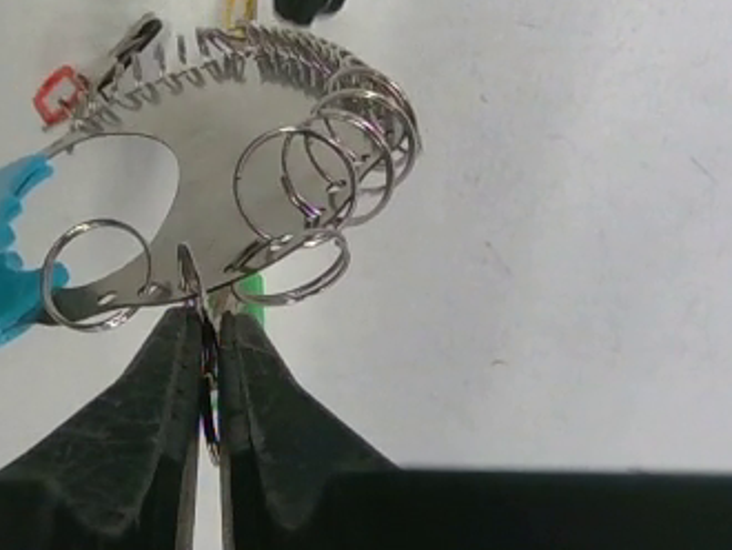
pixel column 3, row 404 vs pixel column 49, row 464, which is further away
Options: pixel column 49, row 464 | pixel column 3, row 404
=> pixel column 3, row 404
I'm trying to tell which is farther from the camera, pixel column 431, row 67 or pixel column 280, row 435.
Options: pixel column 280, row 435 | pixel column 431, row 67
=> pixel column 431, row 67
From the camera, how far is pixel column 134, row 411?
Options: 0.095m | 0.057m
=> 0.095m
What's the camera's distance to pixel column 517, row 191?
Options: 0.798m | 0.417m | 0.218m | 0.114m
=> 0.417m
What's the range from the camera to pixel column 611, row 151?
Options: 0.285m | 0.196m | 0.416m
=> 0.416m
